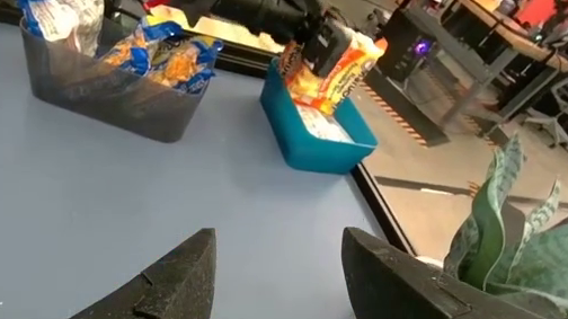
If the dark bin at pixel (111, 91) were picked up and set down at the blue bin at pixel (318, 143), it would have traveled across the image to the right.
Sliding the dark bin at pixel (111, 91) over to the blue bin at pixel (318, 143) would move it in the image in this vertical direction: down.
